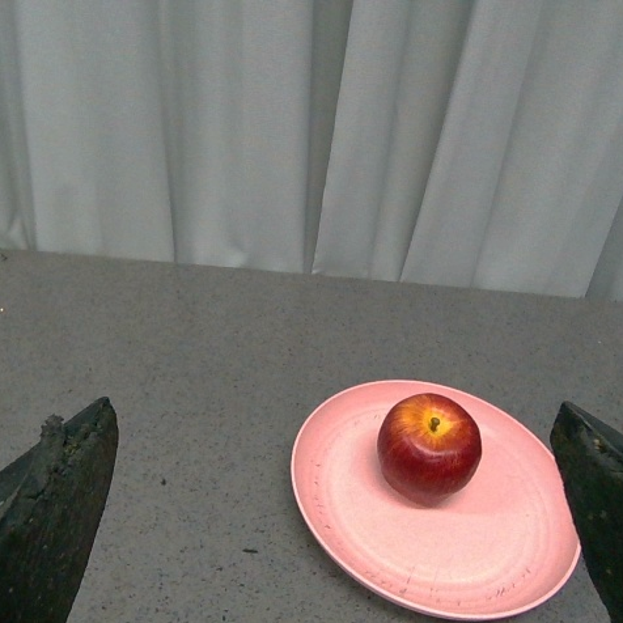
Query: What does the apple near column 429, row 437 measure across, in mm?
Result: 77 mm
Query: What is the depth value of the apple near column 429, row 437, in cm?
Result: 39.5 cm
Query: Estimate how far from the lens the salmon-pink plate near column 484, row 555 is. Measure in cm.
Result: 38.6 cm
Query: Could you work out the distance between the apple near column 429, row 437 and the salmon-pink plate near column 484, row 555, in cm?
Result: 9.5 cm
